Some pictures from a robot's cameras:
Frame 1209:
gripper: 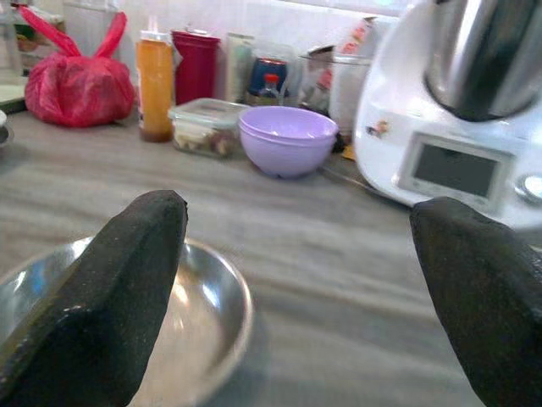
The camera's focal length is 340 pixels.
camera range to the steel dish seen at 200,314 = 224 millimeters.
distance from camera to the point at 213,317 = 220 millimeters.
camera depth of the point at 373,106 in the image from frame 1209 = 485 millimeters.
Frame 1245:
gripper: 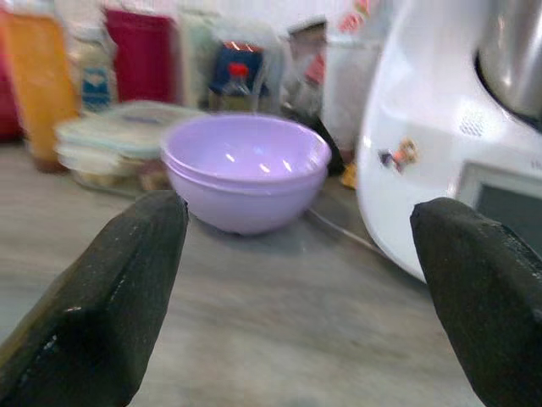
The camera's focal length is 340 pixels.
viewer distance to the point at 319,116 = 466 millimeters.
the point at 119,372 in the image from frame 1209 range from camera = 63 millimeters.
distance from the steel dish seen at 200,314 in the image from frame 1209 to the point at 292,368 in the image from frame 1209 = 68 millimeters.
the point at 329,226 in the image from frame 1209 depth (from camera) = 386 millimeters.
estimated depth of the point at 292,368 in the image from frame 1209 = 215 millimeters.
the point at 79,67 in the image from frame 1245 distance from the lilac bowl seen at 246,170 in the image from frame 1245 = 341 millimeters.
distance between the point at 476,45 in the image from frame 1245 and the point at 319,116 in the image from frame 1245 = 211 millimeters.
